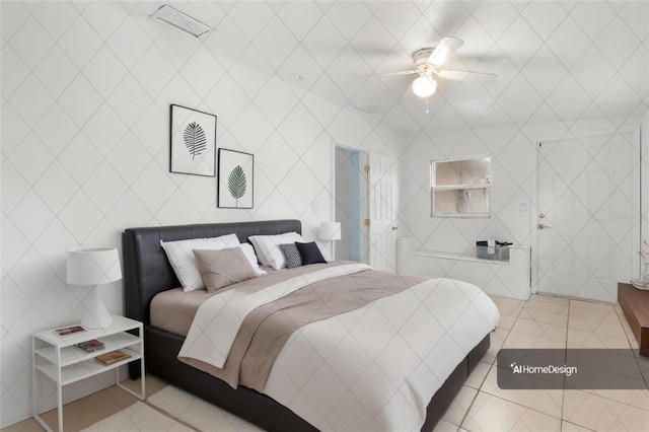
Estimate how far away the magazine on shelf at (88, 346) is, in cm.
204.7
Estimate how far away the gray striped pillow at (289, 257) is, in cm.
323.2
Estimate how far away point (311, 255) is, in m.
3.379
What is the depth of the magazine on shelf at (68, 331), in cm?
203.9
